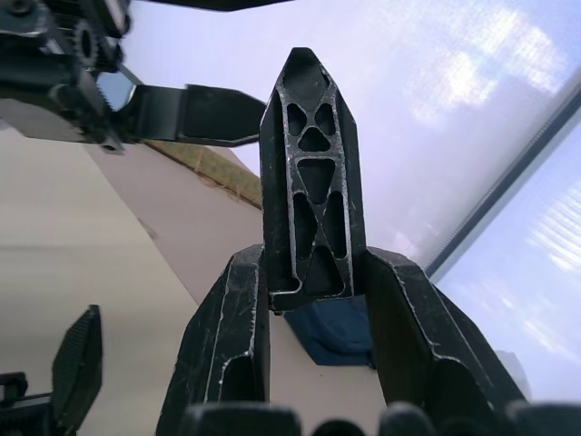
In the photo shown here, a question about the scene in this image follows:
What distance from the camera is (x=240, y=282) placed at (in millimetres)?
73

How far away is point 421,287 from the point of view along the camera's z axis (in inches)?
2.81

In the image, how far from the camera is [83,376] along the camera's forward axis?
136 millimetres

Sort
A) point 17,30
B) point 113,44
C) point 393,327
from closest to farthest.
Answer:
point 393,327 < point 17,30 < point 113,44

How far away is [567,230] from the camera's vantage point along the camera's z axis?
0.690 m

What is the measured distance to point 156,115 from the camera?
6.21 inches

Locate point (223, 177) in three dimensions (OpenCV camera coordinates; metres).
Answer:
(-0.131, -0.072, 0.676)

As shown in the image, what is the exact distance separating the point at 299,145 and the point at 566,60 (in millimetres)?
939

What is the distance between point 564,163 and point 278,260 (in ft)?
2.752

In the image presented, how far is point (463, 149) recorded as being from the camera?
81.3cm

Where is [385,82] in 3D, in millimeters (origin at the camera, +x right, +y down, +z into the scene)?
(216, -315, 844)

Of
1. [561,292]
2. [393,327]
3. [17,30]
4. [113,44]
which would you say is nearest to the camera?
[393,327]

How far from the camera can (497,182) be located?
805 millimetres

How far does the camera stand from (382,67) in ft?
2.765

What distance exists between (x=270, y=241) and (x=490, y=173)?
0.848 meters

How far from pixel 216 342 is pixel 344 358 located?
0.391 m

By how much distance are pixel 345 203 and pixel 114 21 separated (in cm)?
9.7

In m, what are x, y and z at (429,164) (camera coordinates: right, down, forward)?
(0.314, -0.118, 0.829)

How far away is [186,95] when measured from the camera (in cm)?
16.0

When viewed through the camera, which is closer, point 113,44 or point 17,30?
point 17,30

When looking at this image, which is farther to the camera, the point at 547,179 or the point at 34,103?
the point at 547,179

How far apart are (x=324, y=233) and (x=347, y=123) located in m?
0.031

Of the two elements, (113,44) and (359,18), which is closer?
(113,44)
